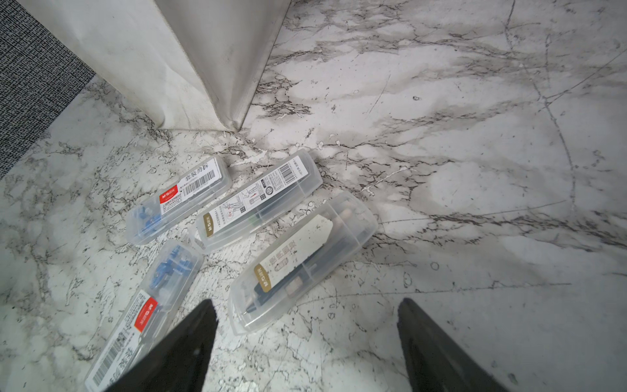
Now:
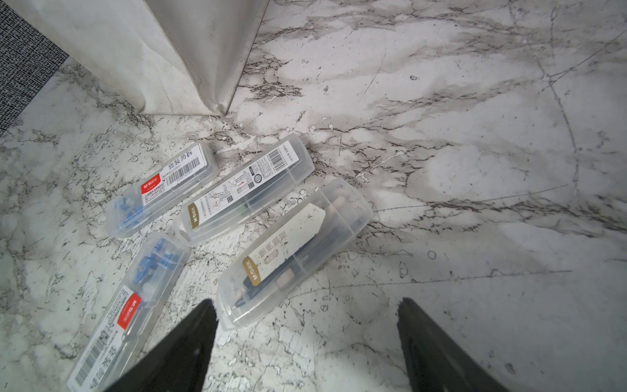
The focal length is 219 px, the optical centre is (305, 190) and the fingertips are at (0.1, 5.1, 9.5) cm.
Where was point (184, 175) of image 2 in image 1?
[200, 187]
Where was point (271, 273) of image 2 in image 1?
[281, 280]
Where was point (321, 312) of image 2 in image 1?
[328, 320]
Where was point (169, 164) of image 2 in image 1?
[186, 176]
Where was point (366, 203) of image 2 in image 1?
[372, 215]
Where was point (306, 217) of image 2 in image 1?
[314, 227]
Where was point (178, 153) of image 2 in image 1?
[194, 166]
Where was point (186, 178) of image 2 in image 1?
[202, 189]
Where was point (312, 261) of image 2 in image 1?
[319, 270]
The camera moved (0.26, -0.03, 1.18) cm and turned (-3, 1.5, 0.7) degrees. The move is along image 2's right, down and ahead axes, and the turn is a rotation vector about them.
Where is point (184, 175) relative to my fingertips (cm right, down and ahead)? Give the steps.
In image 1: (200, 187)
Lens distortion: small
With the camera's turn undone = (200, 187) rotated by (3, -1.5, -0.7) degrees = (193, 177)
Disparity in x = 193 - 184 = 9 px, too small to triangulate
Depth: about 22.2 cm
Right of the camera = (x - centre x) * depth / focal length = (184 - 305) * 22.2 / 219 = -12.3 cm
Down from the camera = (y - centre y) * depth / focal length = (175 - 190) * 22.2 / 219 = -1.5 cm
From the fingertips = (right, down, depth) - fingertips = (-12.3, -1.5, 22.2) - (0.1, 5.1, 9.5) = (-12.4, -6.6, 12.7) cm
Between the fingers? no
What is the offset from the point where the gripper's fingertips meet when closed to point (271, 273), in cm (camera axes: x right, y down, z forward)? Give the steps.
In image 1: (281, 280)
Lens distortion: small
With the camera's turn undone = (281, 280) rotated by (3, -1.5, -0.7) degrees = (277, 267)
Disparity in x = 277 - 271 = 6 px, too small to triangulate
Depth: about 16.2 cm
Right of the camera: about -2.5 cm
Down from the camera: about 5.7 cm
From the fingertips = (right, down, depth) - fingertips = (-2.5, 5.7, 16.2) - (0.1, 5.1, 9.5) = (-2.6, 0.6, 6.7) cm
Between the fingers? no
